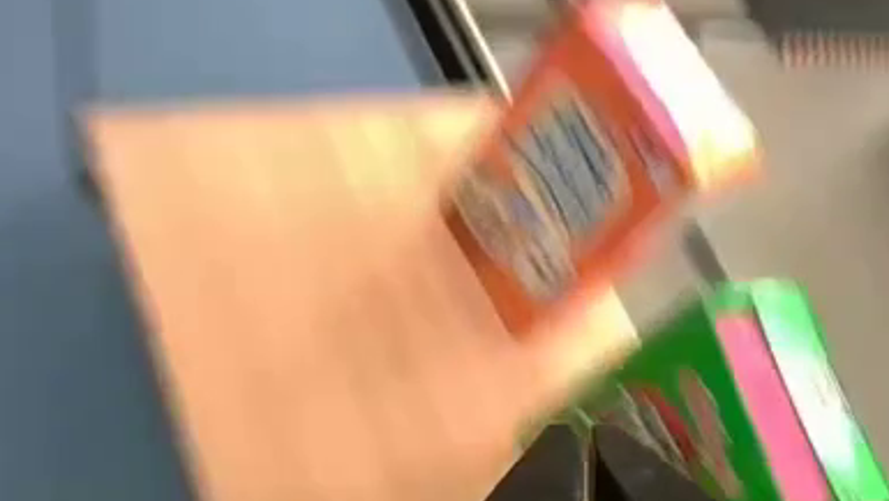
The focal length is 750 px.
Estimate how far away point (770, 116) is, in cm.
209.8
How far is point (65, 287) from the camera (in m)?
0.290
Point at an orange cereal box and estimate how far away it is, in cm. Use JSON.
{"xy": [619, 135], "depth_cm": 23.9}
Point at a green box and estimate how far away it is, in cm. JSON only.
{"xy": [723, 391], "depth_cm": 19.6}
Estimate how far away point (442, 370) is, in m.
0.295
